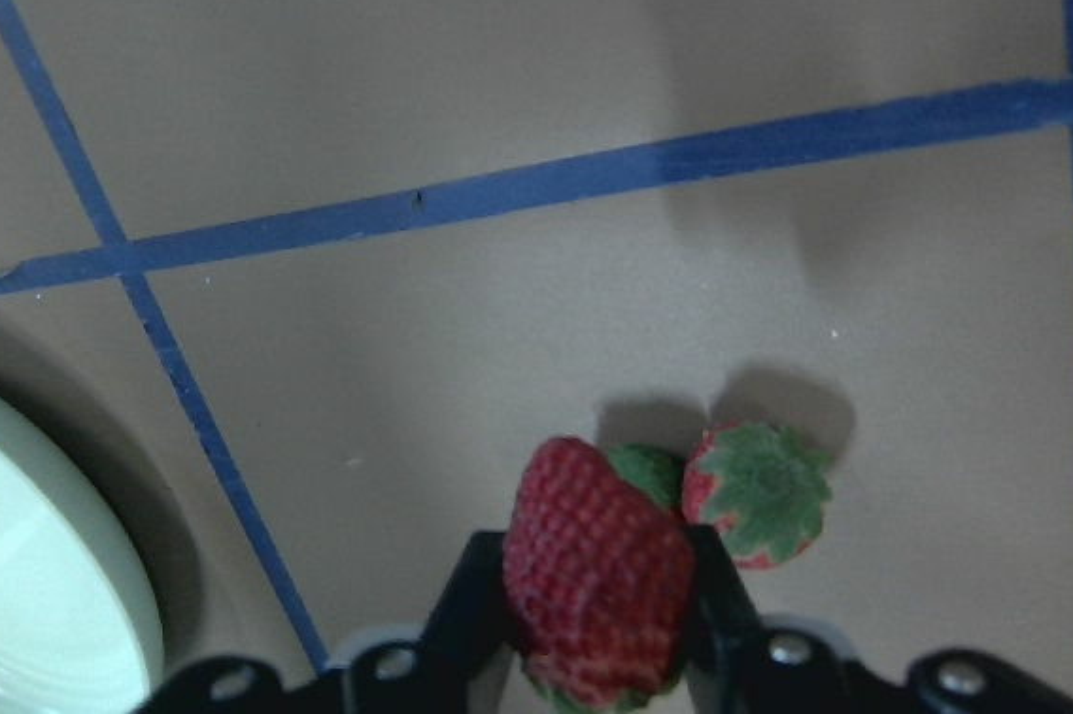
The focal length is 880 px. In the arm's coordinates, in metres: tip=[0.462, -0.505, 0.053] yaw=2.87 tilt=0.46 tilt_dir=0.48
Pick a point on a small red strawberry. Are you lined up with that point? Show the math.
Small red strawberry: at (599, 567)
Spot straight below the gripper: (654, 409)
Gap right in the picture ~ 0.009 m (measured in the arm's xy plane; from this camera angle, the point appears left of the landing spot)
Gap up in the picture ~ 0.025 m (measured in the arm's xy plane; from this camera angle, the point appears below the landing spot)
Picture right, in the arm's axes = (cos(yaw), sin(yaw)) = (cos(2.87), sin(2.87)) = (-0.963, 0.268)
Picture up, in the arm's axes = (-sin(yaw), cos(yaw)) = (-0.268, -0.963)
Move = gap right * picture right + gap up * picture up = 0.009 * (-0.963, 0.268) + 0.025 * (-0.268, -0.963) = (-0.015, -0.022) m
Goal = tip + move = (0.462, -0.505) + (-0.015, -0.022) = (0.447, -0.527) m
Length of the move = sqrt((-0.015)**2 + (-0.022)**2) = 0.027 m
Lined up (within 0.02 m)? 0.027 >= 0.02, so no
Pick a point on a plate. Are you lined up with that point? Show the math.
Plate: at (36, 618)
Spot straight below the gripper: (654, 409)
Gap right in the picture ~ -0.240 m
Gap up in the picture ~ -0.144 m
Picture right, in the arm's axes = (cos(yaw), sin(yaw)) = (cos(2.87), sin(2.87)) = (-0.963, 0.268)
Picture up, in the arm's axes = (-sin(yaw), cos(yaw)) = (-0.268, -0.963)
Move = gap right * picture right + gap up * picture up = -0.240 * (-0.963, 0.268) + (-0.144) * (-0.268, -0.963) = (0.270, 0.074) m
Goal = tip + move = (0.462, -0.505) + (0.270, 0.074) = (0.732, -0.431) m
Length of the move = sqrt(0.270**2 + 0.074**2) = 0.280 m
Lined up (within 0.02 m)? 0.280 >= 0.02, so no
